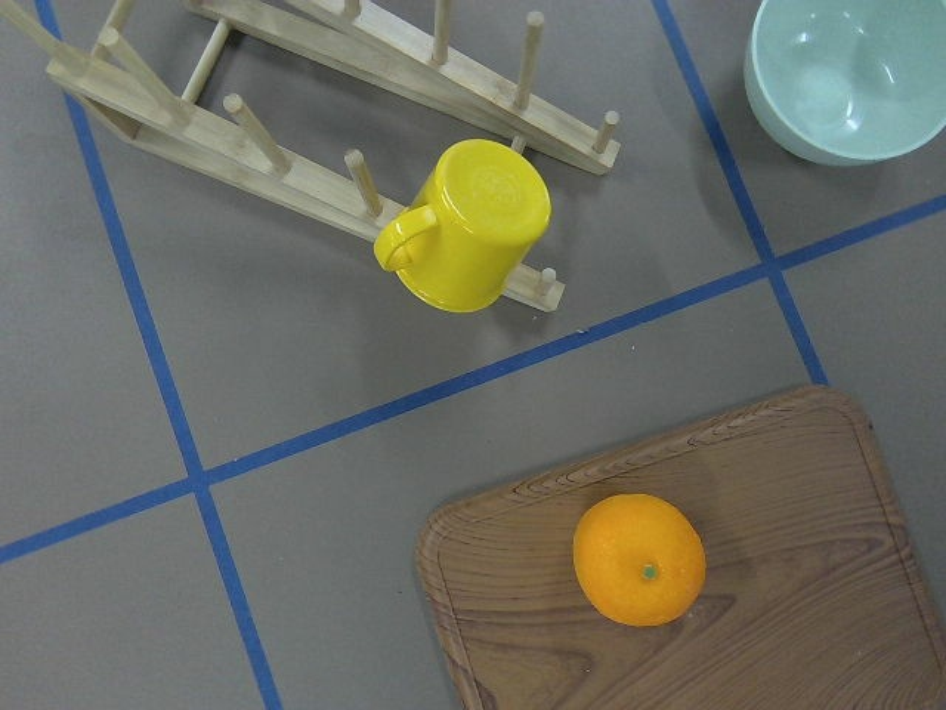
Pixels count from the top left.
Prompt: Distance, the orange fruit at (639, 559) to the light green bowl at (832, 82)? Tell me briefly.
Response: Estimated: 33.9 cm.

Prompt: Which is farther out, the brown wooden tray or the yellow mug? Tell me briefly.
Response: The brown wooden tray, by depth.

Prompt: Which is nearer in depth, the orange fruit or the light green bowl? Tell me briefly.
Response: the orange fruit

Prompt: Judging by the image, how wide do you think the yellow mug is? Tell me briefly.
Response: It measures about 6.2 cm.

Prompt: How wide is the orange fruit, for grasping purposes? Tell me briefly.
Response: My estimate is 7.2 cm.

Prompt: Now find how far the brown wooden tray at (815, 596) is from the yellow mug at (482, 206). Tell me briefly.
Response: 31.7 cm or so.

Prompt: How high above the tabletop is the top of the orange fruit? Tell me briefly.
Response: Its top is 6.7 cm up.

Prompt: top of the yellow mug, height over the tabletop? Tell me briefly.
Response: Its top is 11.5 cm up.

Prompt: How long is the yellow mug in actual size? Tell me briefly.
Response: Probably 9.3 cm.

